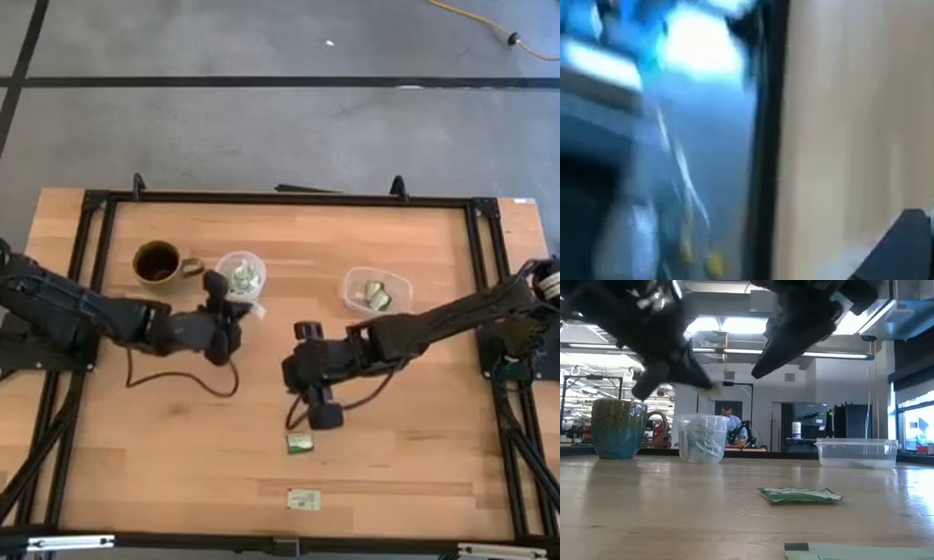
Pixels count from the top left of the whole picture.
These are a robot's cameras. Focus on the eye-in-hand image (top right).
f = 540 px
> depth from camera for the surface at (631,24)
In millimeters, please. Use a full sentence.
Along the camera's viewing axis, the surface at (631,24) is 4418 millimeters out.
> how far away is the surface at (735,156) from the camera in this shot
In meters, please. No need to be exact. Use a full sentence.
The distance from the camera to the surface at (735,156) is 2.99 meters.
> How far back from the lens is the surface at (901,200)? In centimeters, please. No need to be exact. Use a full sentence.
The range from the camera to the surface at (901,200) is 31 centimeters.
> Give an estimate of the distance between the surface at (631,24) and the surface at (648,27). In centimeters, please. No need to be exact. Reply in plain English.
Straight-line distance, the surface at (631,24) to the surface at (648,27): 12 centimeters.
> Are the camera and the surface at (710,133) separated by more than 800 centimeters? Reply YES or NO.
NO
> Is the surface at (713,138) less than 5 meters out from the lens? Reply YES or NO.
YES
